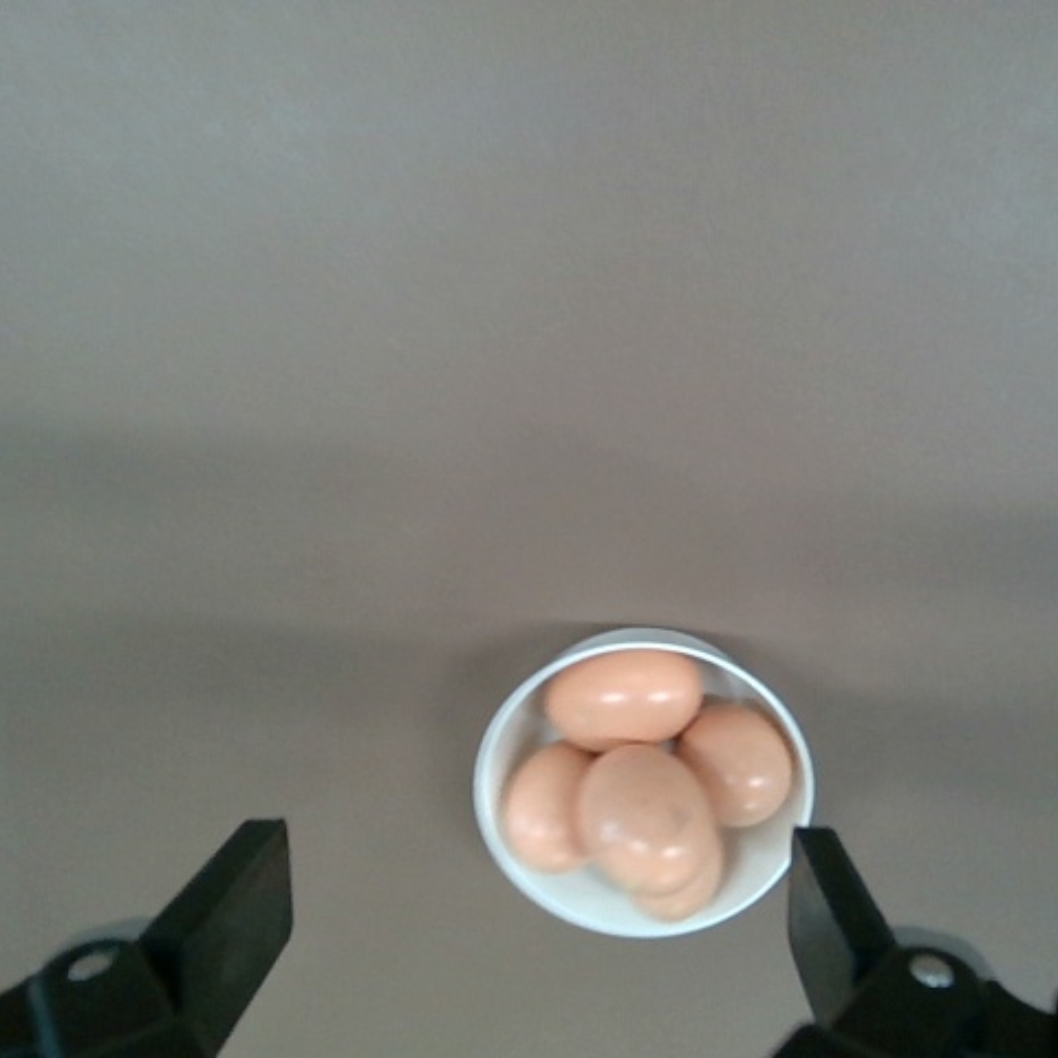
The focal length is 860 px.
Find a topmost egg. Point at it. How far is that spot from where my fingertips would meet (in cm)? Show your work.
Where the fingertips would meet: at (546, 843), depth ≈ 16.4 cm
Topmost egg: at (624, 695), depth ≈ 30.2 cm
Forward = object depth − fingertip depth = 30.2 − 16.4 = 13.8 cm
Right of the fingertips ≈ 1.9 cm
Down from the fingertips ≈ -0.2 cm
Distance = √(forward² + right² + down²) = √(13.8² + 1.9² + (-0.2)²) = 13.9 cm
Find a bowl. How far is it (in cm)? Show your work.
Location: (580, 893)
Edges: (532, 899), (753, 678)
Span in pixels = √((753 − 532)² + (899 − 678)²) = 313 px
Actual span ≈ 11.6 cm
Depth = focal length × actual span / span in pixels = 860 × 11.6 / 313 = 31.9 cm
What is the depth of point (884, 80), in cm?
28.1
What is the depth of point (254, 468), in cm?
32.5
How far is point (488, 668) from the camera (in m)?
0.342
